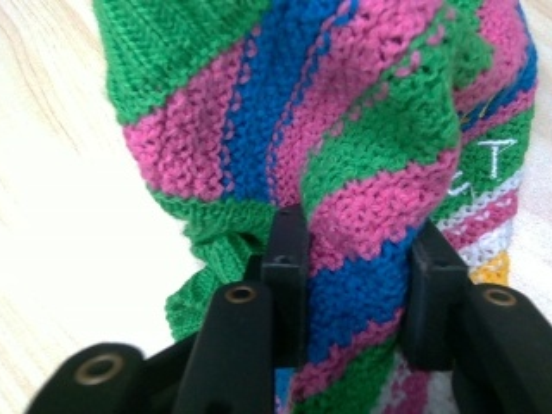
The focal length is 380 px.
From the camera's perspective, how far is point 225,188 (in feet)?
0.292

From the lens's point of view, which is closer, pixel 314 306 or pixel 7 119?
pixel 314 306

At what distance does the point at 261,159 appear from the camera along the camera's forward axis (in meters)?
0.088

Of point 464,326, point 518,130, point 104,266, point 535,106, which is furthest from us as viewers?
point 104,266

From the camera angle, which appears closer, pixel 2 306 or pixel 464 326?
pixel 464 326

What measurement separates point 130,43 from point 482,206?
0.085 metres

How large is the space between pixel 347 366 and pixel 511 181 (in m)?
0.060

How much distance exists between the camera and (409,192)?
73 mm

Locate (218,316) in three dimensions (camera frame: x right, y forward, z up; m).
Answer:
(-0.009, 0.064, -0.018)

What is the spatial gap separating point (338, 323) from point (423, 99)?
4.7cm

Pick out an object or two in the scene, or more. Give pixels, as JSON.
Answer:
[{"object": "knitted cloth", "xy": [351, 104]}]

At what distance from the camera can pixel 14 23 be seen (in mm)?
156

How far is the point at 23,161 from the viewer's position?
14.4cm

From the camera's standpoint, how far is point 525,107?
85 millimetres

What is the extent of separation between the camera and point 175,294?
10.2cm

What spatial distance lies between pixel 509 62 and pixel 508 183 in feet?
0.092

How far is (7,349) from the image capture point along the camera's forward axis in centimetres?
13.3

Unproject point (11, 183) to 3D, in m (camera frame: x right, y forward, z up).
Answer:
(-0.095, 0.144, 0.008)
